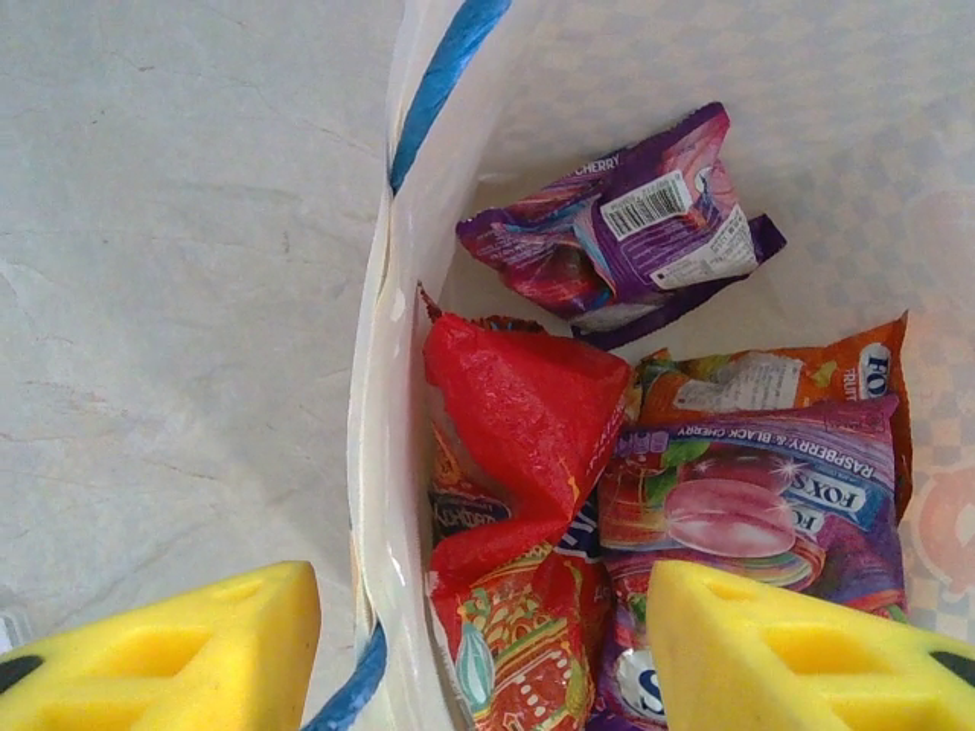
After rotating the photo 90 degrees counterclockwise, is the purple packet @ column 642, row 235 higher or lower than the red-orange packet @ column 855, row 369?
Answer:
Lower.
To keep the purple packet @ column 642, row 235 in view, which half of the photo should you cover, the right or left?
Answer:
Left.
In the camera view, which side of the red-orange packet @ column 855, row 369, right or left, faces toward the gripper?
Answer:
Left.
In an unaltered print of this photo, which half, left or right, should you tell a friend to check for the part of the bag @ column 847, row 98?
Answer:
Right.
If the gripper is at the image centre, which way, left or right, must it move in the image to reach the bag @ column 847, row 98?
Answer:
Right.
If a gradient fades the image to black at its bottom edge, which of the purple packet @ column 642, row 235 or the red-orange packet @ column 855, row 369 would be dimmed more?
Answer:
The red-orange packet.
